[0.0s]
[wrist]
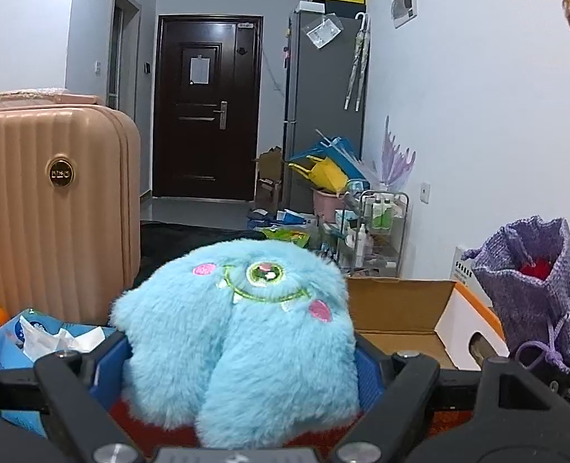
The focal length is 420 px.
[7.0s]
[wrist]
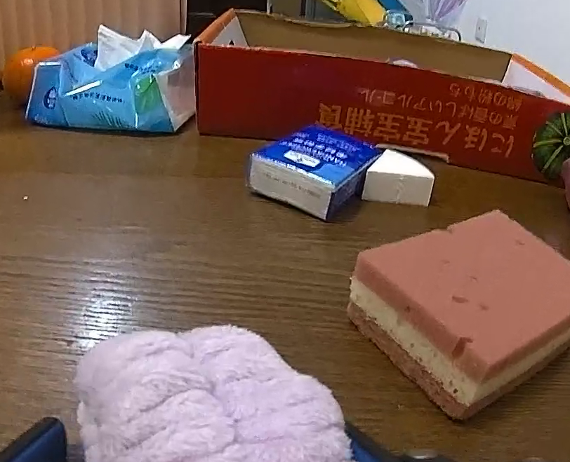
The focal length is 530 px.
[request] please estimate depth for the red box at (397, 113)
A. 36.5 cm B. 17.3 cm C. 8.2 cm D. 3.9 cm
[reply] A.
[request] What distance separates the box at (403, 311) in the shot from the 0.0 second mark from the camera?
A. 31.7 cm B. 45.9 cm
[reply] B.
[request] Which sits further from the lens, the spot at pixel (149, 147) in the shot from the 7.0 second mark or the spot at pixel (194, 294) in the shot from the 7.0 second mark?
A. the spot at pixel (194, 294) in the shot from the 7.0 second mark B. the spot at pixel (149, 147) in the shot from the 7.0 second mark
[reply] B.
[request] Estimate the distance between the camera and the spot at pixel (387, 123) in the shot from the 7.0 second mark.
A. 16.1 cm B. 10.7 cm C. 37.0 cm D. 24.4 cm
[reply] C.
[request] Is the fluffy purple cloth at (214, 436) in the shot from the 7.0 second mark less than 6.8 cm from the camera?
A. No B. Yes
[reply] A.
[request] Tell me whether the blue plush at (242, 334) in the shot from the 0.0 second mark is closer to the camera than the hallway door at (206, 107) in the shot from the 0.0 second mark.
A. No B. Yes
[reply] B.
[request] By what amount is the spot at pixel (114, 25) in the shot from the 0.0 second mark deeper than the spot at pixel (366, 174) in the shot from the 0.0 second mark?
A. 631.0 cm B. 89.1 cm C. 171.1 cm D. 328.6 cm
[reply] B.
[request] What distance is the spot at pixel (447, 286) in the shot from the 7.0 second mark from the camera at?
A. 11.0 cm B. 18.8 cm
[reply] B.
